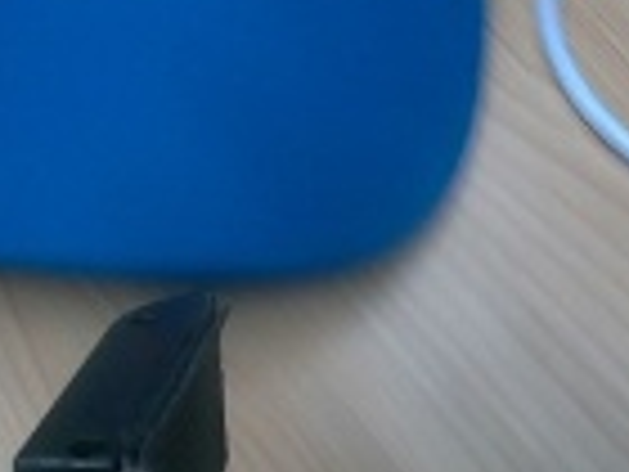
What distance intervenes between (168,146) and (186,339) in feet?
0.419

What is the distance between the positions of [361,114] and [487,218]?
3.7cm

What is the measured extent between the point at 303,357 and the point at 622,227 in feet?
0.260

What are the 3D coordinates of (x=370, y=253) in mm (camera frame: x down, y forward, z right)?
(4, 211, 12)

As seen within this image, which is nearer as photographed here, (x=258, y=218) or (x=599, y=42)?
(x=258, y=218)

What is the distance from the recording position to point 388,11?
0.808ft

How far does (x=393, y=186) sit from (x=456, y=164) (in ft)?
0.061

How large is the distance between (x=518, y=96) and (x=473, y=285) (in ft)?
0.185

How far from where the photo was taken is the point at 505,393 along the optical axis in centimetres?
19.7

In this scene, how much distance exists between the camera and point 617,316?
0.207 metres

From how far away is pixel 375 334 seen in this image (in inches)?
8.05

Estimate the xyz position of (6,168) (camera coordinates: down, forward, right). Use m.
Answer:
(-0.014, 0.211, -0.065)

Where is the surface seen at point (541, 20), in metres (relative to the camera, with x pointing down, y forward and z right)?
(-0.055, 0.255, 0.059)

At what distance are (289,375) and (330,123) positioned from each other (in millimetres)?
60

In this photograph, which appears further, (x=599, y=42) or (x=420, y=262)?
(x=599, y=42)

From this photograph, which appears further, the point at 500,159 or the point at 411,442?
the point at 500,159

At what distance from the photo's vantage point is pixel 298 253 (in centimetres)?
20.4

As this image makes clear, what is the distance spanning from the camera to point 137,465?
0.072 m

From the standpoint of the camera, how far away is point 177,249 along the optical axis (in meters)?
0.200

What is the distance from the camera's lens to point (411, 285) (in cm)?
21.2

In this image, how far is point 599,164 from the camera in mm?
230
